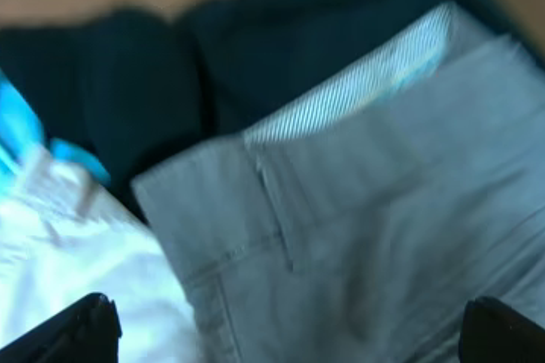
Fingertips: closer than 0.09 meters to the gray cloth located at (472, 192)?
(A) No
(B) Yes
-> A
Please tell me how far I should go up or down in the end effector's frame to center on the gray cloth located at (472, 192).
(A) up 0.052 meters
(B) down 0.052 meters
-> B
